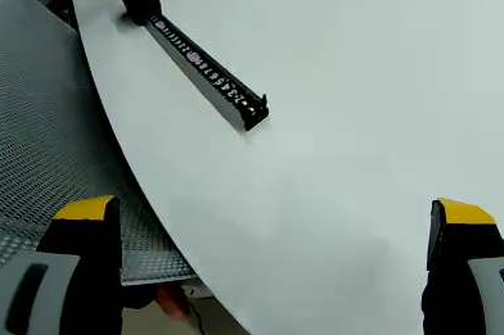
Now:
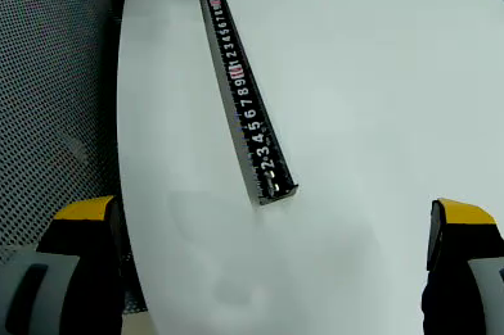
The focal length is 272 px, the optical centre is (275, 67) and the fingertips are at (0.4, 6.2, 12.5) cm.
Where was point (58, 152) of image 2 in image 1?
[67, 159]
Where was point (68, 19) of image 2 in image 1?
[45, 64]
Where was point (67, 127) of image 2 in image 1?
[69, 140]
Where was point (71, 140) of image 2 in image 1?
[76, 150]
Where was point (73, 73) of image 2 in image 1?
[61, 103]
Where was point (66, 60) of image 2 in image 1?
[52, 94]
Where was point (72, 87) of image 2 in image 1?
[63, 113]
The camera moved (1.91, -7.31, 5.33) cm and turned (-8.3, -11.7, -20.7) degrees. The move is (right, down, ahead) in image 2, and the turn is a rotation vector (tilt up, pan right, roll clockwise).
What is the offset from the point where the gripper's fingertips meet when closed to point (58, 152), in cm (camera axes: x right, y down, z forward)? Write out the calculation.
Match in image 1: (67, 159)
Lens distortion: too large to triangulate
Estimated depth ≈ 14.6 cm
Right of the camera ≈ -16.0 cm
Down from the camera ≈ 6.3 cm
Offset = (right, down, depth) - fingertips = (-16.0, 6.3, 14.6) - (0.4, 6.2, 12.5) = (-16.4, 0.1, 2.1) cm
Between the fingers? no
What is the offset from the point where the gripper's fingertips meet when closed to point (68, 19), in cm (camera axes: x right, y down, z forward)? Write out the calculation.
Match in image 1: (45, 64)
Lens distortion: too large to triangulate
Estimated depth ≈ 21.9 cm
Right of the camera ≈ -21.4 cm
Down from the camera ≈ -4.9 cm
Offset = (right, down, depth) - fingertips = (-21.4, -4.9, 21.9) - (0.4, 6.2, 12.5) = (-21.8, -11.1, 9.4) cm
Between the fingers? no
